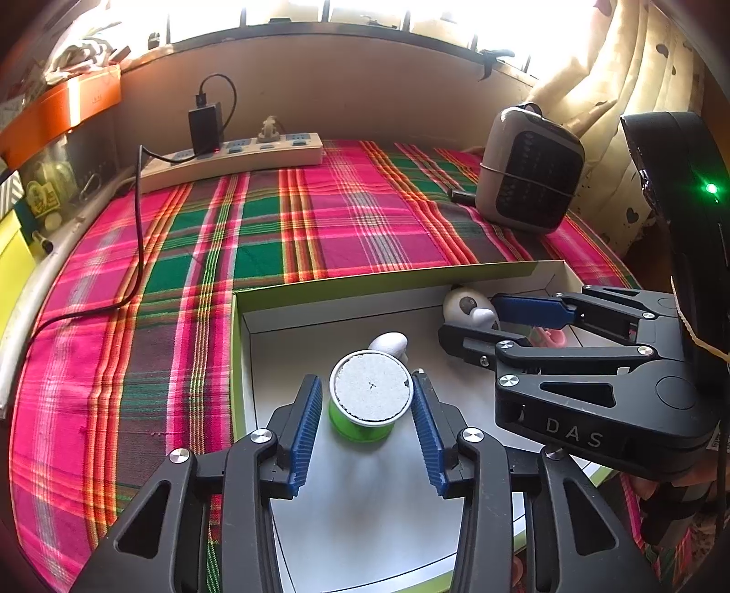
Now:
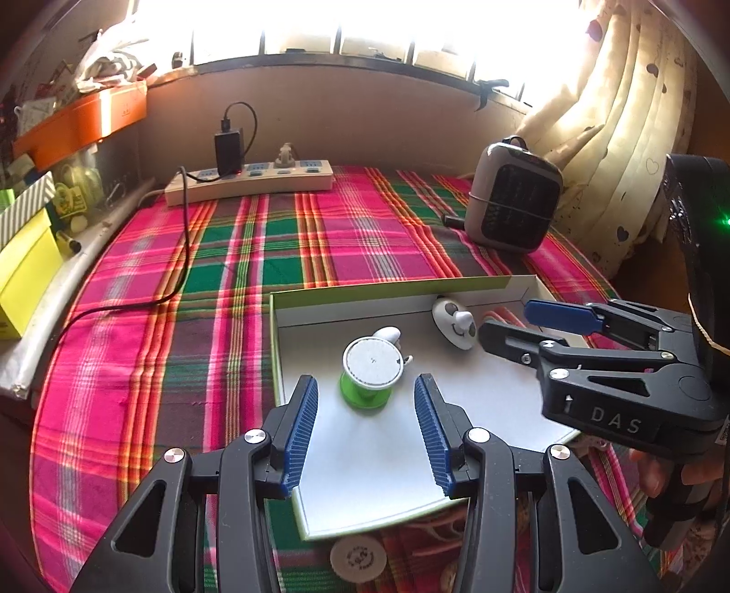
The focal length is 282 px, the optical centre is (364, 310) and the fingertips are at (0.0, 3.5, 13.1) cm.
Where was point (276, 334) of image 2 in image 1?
[246, 343]
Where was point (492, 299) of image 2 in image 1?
[515, 289]
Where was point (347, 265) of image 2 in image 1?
[339, 249]
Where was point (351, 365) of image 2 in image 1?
[341, 392]
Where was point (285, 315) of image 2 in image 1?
[257, 319]
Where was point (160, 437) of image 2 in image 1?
[121, 473]
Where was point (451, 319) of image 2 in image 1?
[468, 320]
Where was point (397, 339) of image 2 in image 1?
[403, 350]
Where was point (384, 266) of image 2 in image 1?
[383, 249]
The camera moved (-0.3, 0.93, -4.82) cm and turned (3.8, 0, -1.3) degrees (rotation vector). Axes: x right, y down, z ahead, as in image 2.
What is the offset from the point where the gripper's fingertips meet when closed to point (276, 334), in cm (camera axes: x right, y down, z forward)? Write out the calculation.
Same point in image 1: (246, 343)
Lens distortion: too large to triangulate
Estimated depth ~ 17.3 cm
Right of the camera ~ -5.6 cm
Down from the camera ~ 1.5 cm
Offset = (right, down, depth) - fingertips = (-5.6, 1.5, 17.3) - (0.0, 3.5, 13.1) = (-5.6, -2.0, 4.2) cm
Between the fingers? no
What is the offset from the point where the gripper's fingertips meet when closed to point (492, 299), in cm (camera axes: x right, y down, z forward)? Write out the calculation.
Same point in image 1: (515, 289)
Lens distortion: too large to triangulate
Estimated depth ~ 24.3 cm
Right of the camera ~ 11.8 cm
Down from the camera ~ -1.0 cm
Offset = (right, down, depth) - fingertips = (11.8, -1.0, 24.3) - (0.0, 3.5, 13.1) = (11.8, -4.5, 11.2) cm
Between the fingers? no
